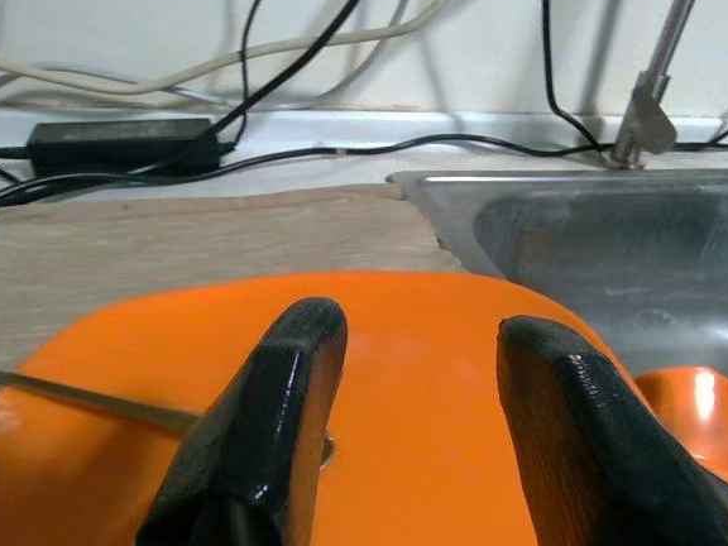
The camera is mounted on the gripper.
How far into the scene is the slim metal utensil @ (97,401), counting from the camera? Measure in meters. Digits only.
0.178
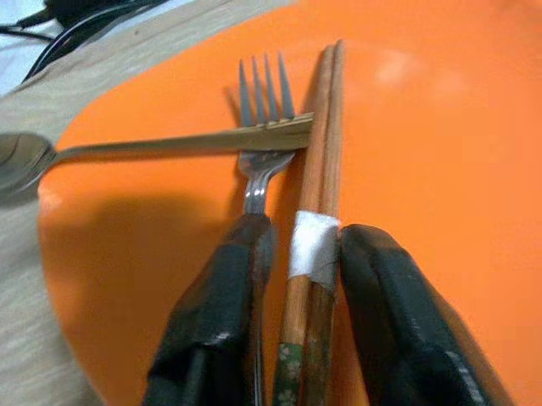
How far into the scene is the spoon @ (100,153), counting from the camera? Measure in meters. Digits only.
0.164
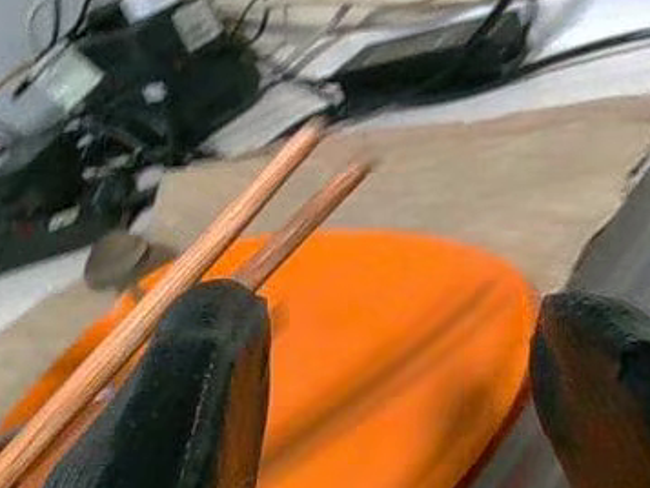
How far into the scene is the plate @ (386,350), counting from the camera? Measure in meters. Digits only.
0.260
